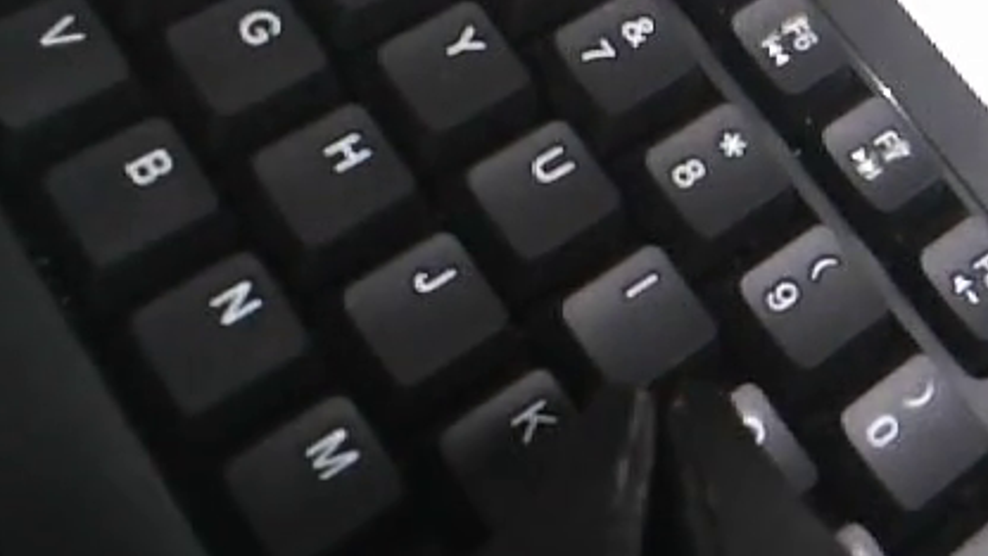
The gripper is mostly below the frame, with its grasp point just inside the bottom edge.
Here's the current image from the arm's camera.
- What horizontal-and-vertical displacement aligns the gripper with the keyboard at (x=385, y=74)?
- 3.1 cm left / 3.9 cm up
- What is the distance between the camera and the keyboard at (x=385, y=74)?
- 13.9 cm
